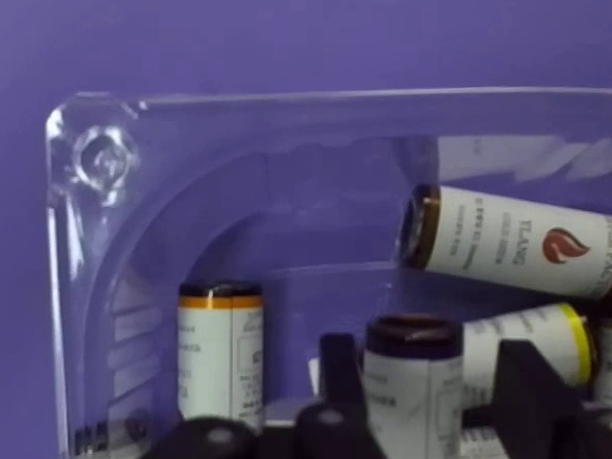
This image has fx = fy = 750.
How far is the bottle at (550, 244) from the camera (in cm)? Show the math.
True size ≈ 2.3 cm
Edge pixels: (542, 291), (557, 207)
Apparent size = √((557 − 542)² + (291 − 207)²) = 85 px
Distance = focal length × true size / apparent size = 750 × 2.3 / 85 = 20.3 cm
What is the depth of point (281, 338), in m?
0.222
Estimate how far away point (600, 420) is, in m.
0.128
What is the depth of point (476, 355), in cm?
20.2
